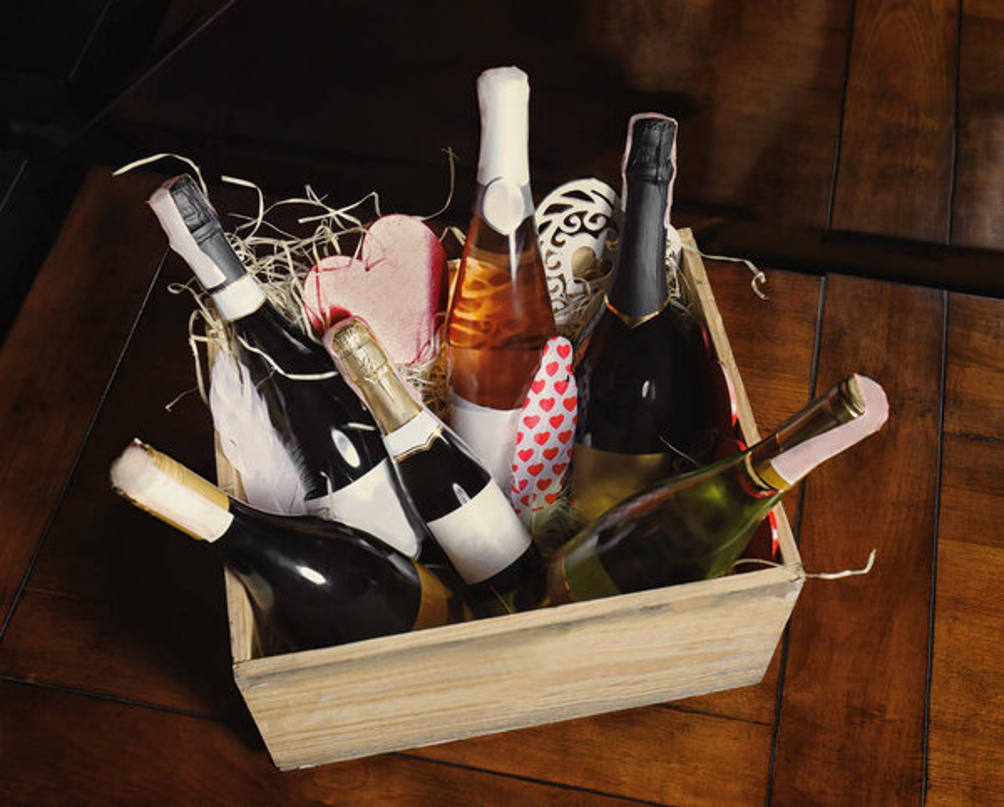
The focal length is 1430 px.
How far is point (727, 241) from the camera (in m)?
1.28
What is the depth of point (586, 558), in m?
0.89
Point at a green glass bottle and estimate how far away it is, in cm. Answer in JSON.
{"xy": [710, 506], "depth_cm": 84.9}
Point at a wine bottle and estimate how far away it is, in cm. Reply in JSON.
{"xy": [497, 282], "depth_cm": 92.3}
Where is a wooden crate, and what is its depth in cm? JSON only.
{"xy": [519, 648], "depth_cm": 82.3}
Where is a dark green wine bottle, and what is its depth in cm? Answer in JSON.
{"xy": [643, 352], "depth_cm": 93.0}
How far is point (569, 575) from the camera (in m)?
0.89
